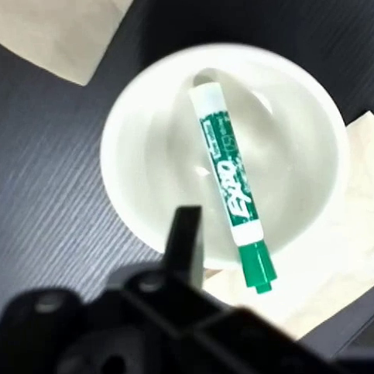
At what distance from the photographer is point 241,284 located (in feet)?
1.326

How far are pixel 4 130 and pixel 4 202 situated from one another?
0.172 ft

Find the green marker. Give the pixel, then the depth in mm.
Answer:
(227,168), 315 mm

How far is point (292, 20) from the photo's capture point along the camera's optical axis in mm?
313

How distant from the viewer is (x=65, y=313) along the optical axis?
0.107m

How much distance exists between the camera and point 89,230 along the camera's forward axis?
1.284ft

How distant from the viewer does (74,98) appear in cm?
34.7

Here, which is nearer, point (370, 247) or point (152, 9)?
point (152, 9)

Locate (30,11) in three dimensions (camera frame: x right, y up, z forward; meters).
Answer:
(-0.086, 0.098, 0.323)

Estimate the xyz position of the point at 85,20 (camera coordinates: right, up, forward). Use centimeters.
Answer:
(-5.6, 9.3, 32.2)

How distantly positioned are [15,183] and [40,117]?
0.166 ft

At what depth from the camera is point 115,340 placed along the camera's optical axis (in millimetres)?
115

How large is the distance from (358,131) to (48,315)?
10.84 inches

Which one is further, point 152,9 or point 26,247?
point 26,247

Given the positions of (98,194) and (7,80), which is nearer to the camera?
(7,80)

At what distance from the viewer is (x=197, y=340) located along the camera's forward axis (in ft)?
0.302

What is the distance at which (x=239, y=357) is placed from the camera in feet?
0.285

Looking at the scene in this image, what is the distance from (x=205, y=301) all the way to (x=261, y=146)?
243mm

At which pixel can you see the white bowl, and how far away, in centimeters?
(306, 193), 33.3 centimeters
